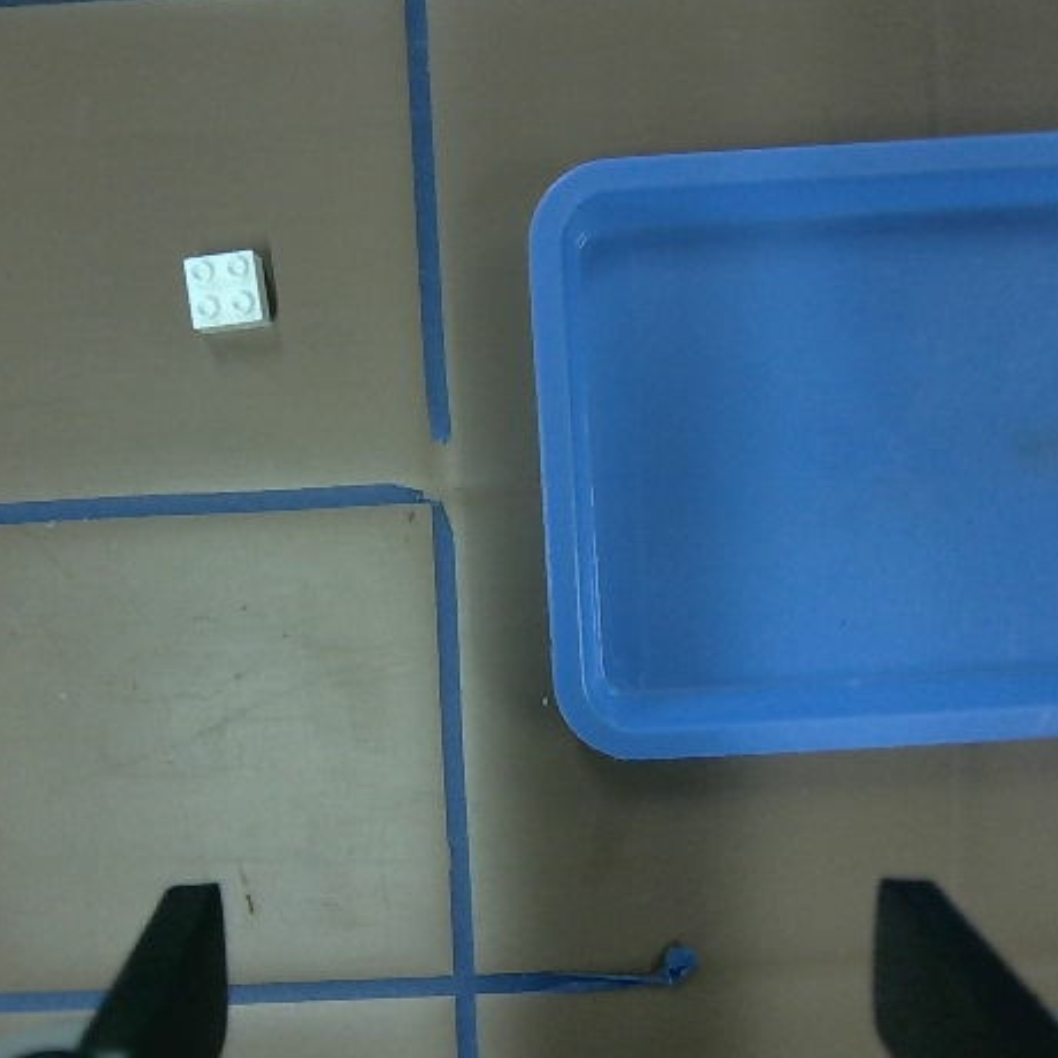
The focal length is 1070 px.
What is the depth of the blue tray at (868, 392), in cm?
46.9
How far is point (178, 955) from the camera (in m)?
0.124
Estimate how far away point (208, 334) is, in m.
0.501
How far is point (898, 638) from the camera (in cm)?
50.3
